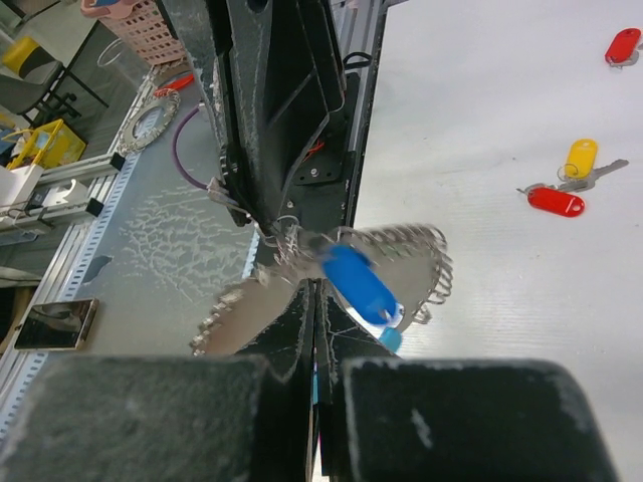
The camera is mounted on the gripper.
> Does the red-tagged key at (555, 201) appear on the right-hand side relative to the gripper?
Yes
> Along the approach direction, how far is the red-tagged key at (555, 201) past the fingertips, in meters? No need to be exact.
Roughly 0.18 m
